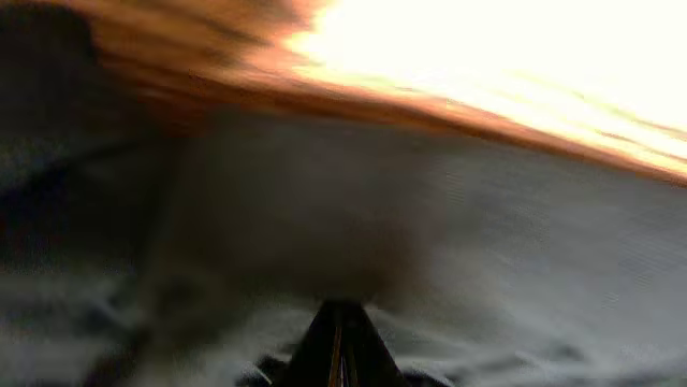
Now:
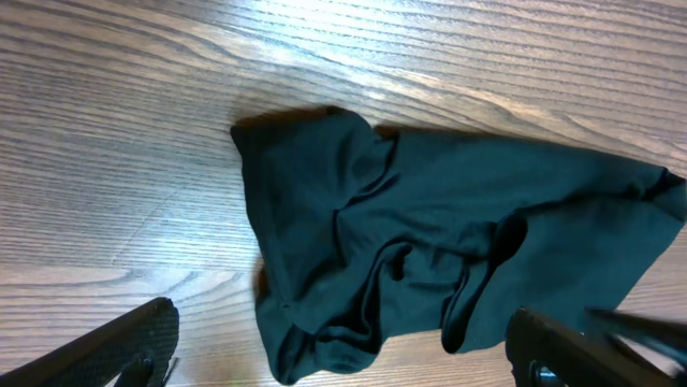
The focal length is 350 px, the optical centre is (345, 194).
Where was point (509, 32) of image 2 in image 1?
out of view
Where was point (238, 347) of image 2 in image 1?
out of view
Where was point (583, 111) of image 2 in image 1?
out of view
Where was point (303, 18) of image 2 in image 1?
out of view
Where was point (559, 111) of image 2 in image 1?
out of view
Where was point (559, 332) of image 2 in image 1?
on the gripper
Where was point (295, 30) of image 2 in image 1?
out of view
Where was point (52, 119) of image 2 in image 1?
out of view
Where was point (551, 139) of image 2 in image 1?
out of view
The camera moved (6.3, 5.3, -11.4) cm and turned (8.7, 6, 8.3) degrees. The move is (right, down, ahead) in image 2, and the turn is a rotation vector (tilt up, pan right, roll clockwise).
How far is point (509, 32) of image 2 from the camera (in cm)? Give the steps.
In image 1: out of view, so can't triangulate
Depth by eye: about 22.7 cm
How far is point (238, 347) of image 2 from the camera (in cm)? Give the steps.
In image 1: out of view, so can't triangulate
Depth by eye: about 29.3 cm
